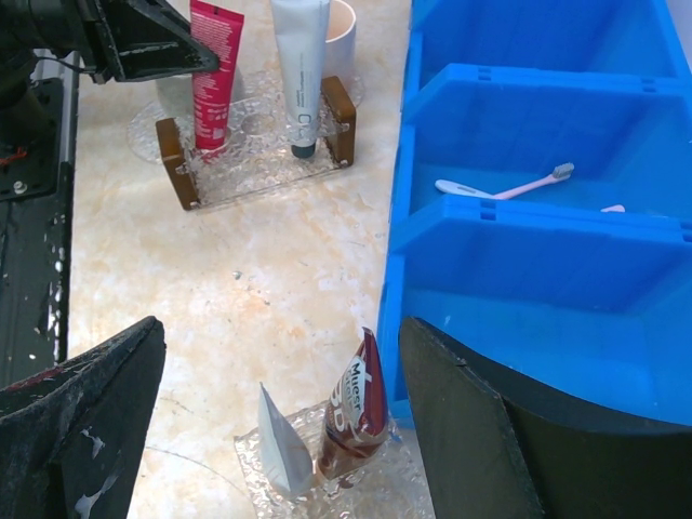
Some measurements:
Sideways move to line up with the red tube at [217, 22], please. No need to be exact. Answer: For the red tube at [217, 22]: 6 cm left.
In order to align with the pale tube at [304, 89], should the arm translate left or right? Answer: I'd say right.
How far must the end effector move forward until its tips are level with the red tube at [217, 22]? No need to be exact. Answer: Still 30 cm.
Quick one: depth of the pale tube at [304, 89]? No need to be exact. Answer: The depth is 43 cm.
